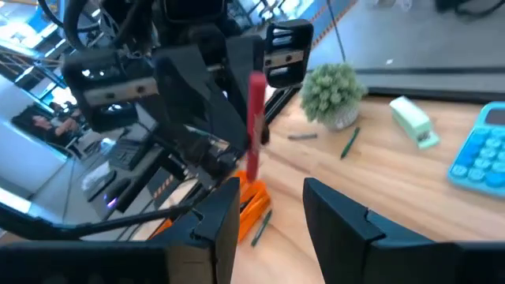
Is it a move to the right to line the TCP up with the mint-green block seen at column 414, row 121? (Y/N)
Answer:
Y
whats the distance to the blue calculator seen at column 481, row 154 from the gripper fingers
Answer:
approx. 42 centimeters
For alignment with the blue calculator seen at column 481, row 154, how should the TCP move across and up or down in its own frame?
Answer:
right by 33 centimeters; down by 9 centimeters
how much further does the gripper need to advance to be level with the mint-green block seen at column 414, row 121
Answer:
approx. 33 centimeters
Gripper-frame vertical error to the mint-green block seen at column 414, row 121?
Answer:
down by 6 centimeters
